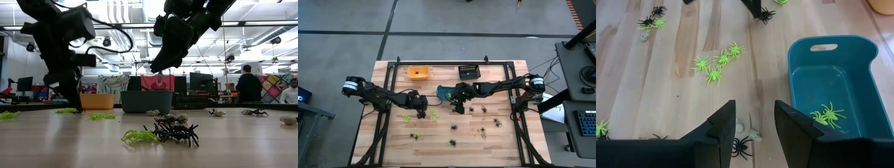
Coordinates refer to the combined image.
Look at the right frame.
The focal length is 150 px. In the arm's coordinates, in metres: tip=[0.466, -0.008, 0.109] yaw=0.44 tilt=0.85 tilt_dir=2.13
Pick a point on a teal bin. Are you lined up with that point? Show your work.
Teal bin: pixel (834, 88)
Where the gripper would land, going straight down: (762, 133)
Gap right in the picture ≈ 0.104 m
Gap up in the picture ≈ 0.057 m
Picture right, in the arm's axes = (cos(yaw), sin(yaw)) = (cos(0.44), sin(0.44)) = (0.905, 0.426)
Picture up, in the arm's axes = (-sin(yaw), cos(yaw)) = (-0.426, 0.905)
Move = gap right · picture right + gap up · picture up = 0.104 · (0.905, 0.426) + 0.057 · (-0.426, 0.905) = (0.070, 0.096) m
Goal = tip + move = (0.466, -0.008) + (0.070, 0.096) = (0.536, 0.088) m
Length of the move = √(0.070² + 0.096²) = 0.119 m
Lined up (within 0.02 m)? 0.119 ≥ 0.02, so no
